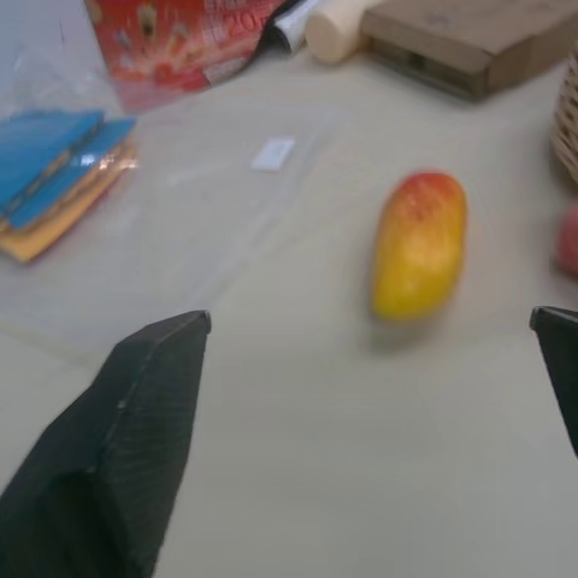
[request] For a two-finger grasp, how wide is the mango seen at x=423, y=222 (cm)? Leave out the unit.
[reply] 4.9
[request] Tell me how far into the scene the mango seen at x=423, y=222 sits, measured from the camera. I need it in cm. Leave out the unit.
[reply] 27.3
